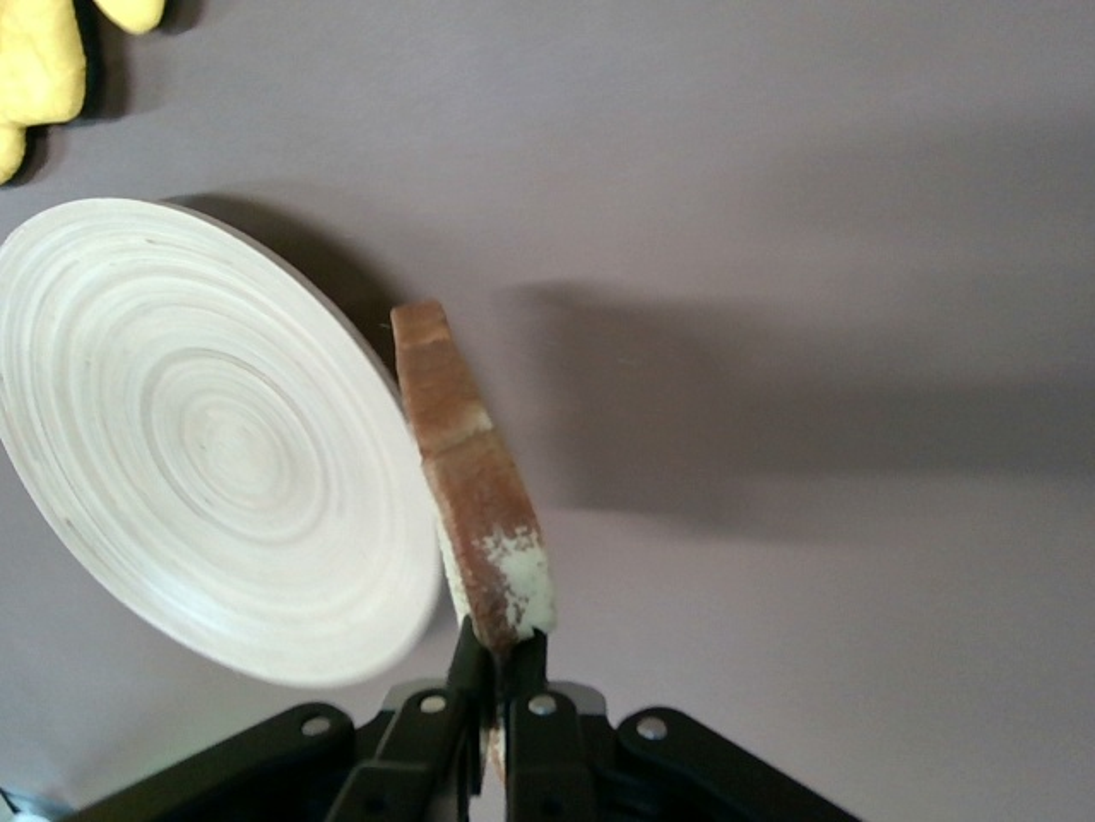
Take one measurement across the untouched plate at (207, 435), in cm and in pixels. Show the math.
Physical size ≈ 29.1 cm
Edge pixels: (10, 238), (413, 641)
Size in pixels = sqrt((413 - 10)^2 + (641 - 238)^2) = 570 px
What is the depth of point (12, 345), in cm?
37.3
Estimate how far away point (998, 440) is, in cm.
26.5
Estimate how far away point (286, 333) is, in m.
0.320
